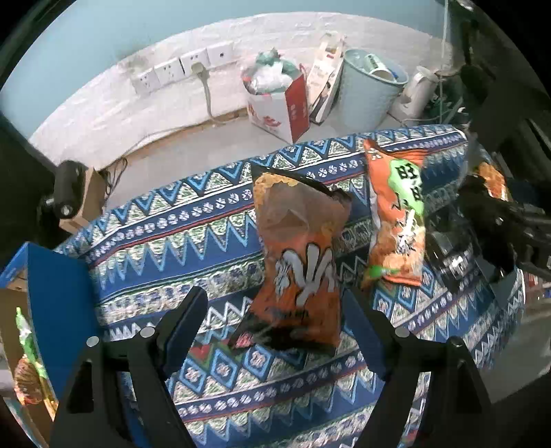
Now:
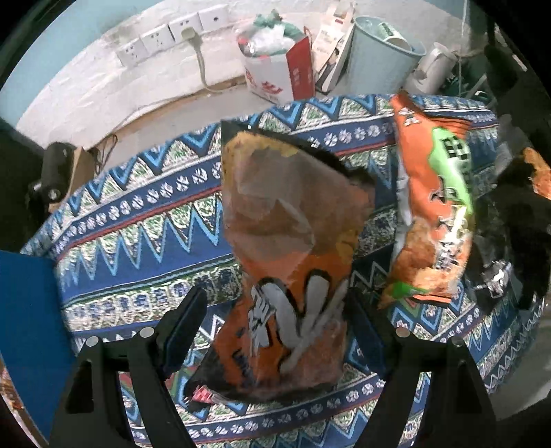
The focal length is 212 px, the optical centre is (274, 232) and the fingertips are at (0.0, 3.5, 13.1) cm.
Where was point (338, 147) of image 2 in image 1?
[327, 177]
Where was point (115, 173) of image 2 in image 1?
[163, 193]
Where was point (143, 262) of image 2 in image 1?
[187, 260]
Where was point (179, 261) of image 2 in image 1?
[217, 258]
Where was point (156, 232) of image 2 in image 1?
[199, 238]
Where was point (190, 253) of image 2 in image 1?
[226, 253]
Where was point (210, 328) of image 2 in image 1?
[241, 306]
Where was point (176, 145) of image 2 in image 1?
[214, 176]
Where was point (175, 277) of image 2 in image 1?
[214, 270]
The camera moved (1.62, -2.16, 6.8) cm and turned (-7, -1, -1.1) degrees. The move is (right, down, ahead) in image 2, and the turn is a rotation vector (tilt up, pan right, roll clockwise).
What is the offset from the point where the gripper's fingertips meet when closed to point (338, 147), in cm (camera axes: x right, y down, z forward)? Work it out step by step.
In image 1: (327, 177)
Lens distortion: small
Without the rotation = (327, 177) rotated by (7, 1, 1.1) degrees = (335, 149)
Disparity in x = 335 − 338 = -3 px, too small to triangulate
Estimated depth ≈ 14.9 cm
Right of the camera ≈ 4.9 cm
Down from the camera ≈ -6.6 cm
Offset = (right, down, depth) − fingertips = (4.9, -6.6, 14.9) − (0.0, 3.5, 13.1) = (4.9, -10.1, 1.8) cm
Would closing now pinch that exact spot? no
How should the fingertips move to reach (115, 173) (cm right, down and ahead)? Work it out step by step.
In image 1: (163, 193)
Lens distortion: too large to triangulate
Estimated depth ≈ 13.9 cm
Right of the camera ≈ -13.6 cm
Down from the camera ≈ -5.0 cm
Offset = (right, down, depth) − fingertips = (-13.6, -5.0, 13.9) − (0.0, 3.5, 13.1) = (-13.6, -8.5, 0.8) cm
Would closing now pinch that exact spot? no
